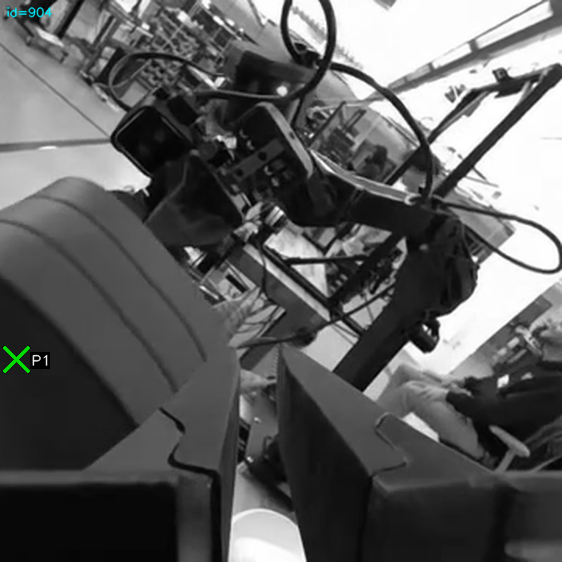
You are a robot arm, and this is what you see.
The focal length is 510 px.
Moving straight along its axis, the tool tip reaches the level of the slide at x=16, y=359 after 2.4 cm.
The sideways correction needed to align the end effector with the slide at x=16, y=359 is 6.5 cm to the left.
